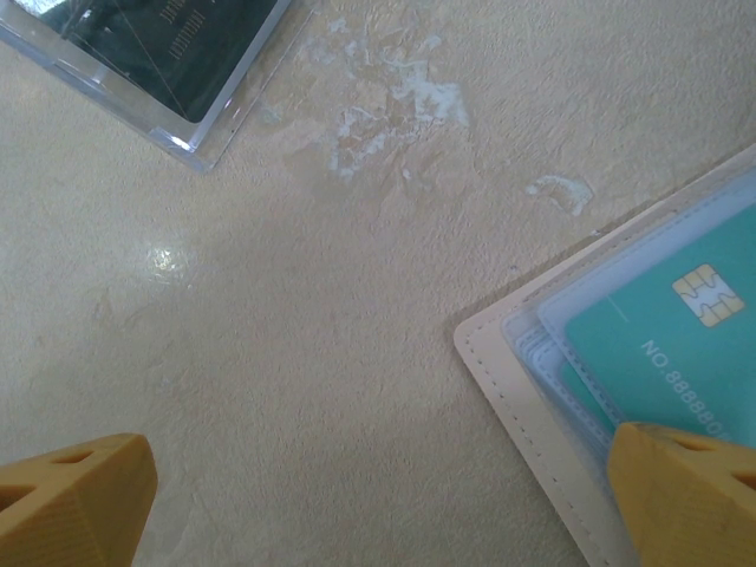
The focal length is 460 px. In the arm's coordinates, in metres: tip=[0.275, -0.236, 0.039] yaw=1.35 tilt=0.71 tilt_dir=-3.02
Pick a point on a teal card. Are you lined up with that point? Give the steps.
Teal card: pixel (667, 343)
Going straight down, the gripper lands at: (403, 434)
Error right in the image ≈ 0.058 m
Error up in the image ≈ 0.021 m
Image right, in the arm's axes = (cos(yaw), sin(yaw)) = (cos(1.35), sin(1.35)) = (0.219, 0.976)
Image up, in the arm's axes = (-sin(yaw), cos(yaw)) = (-0.976, 0.219)
Move = error right * image right + error up * image up = 0.058 * (0.219, 0.976) + 0.021 * (-0.976, 0.219) = (-0.008, 0.061) m
Target = tip + move = (0.275, -0.236) + (-0.008, 0.061) = (0.267, -0.175) m
Length of the move = sqrt((-0.008)^2 + 0.061^2) = 0.062 m
Lined up (within 0.02 m)? 0.062 >= 0.02, so no
